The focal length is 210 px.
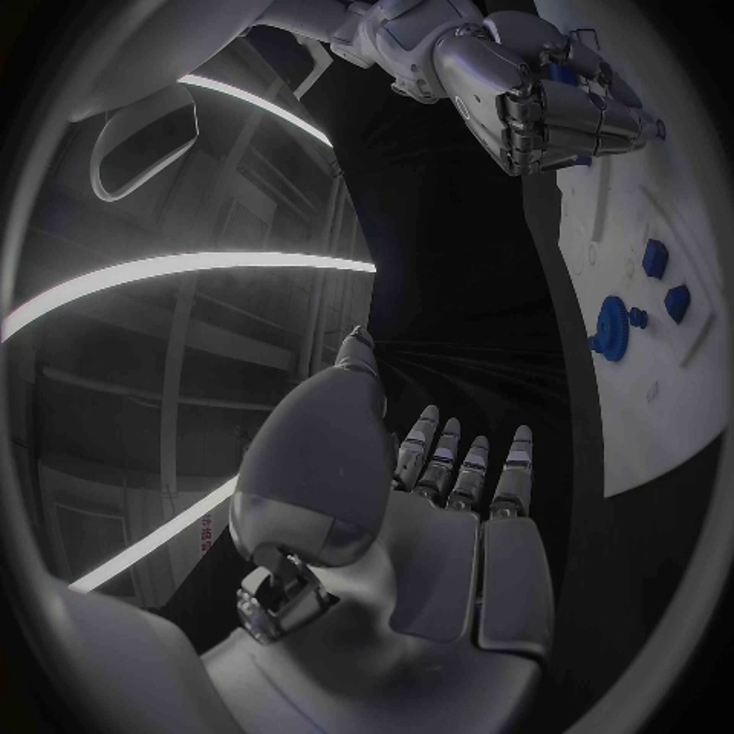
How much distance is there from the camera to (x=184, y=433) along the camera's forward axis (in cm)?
170.3

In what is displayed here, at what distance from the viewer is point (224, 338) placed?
66.56 inches
